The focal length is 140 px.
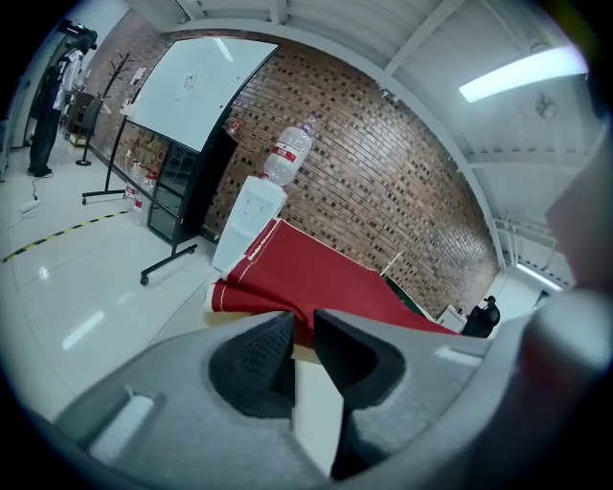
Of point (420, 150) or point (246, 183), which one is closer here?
point (246, 183)

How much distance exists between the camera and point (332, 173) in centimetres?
129.3

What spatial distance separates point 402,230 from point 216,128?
1.920 metres

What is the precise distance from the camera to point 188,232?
1.151 meters

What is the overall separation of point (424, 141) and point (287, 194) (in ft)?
5.595

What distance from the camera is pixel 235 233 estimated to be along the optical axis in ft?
3.346

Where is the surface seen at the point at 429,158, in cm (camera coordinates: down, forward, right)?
(-97.2, 124.9, 145.0)

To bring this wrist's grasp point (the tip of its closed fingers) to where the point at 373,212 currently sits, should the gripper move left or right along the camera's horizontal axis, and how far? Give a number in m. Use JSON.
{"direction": "right", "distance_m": 0.698}

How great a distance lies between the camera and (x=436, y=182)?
4.383 ft

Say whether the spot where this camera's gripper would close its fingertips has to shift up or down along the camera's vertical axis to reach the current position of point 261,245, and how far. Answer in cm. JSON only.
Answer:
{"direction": "up", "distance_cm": 4.4}

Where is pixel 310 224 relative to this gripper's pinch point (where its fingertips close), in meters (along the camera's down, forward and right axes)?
(-0.221, 1.324, 0.042)

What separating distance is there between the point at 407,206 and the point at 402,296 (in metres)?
0.981

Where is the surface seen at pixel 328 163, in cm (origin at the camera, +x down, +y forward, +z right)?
(-73.6, 126.0, 21.0)

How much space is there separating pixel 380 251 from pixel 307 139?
1.368 metres

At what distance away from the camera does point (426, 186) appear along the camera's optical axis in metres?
1.350

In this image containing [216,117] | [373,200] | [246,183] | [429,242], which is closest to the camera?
[216,117]

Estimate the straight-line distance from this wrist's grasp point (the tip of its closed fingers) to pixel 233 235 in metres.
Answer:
1.075

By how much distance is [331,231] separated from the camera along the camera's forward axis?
1.465 m

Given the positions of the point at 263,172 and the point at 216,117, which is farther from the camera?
the point at 263,172

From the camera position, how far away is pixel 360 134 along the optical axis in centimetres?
117.7

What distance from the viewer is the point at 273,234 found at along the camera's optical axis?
43.3 cm

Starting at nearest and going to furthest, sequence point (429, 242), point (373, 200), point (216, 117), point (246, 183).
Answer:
point (216, 117) < point (246, 183) < point (373, 200) < point (429, 242)

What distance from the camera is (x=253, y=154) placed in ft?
3.933

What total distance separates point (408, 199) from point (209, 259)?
2.142 m

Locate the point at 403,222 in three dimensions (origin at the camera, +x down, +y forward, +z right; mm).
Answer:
(-214, 1472, 1123)

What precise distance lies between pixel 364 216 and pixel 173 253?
1708 mm

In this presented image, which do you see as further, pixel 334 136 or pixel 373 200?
pixel 373 200
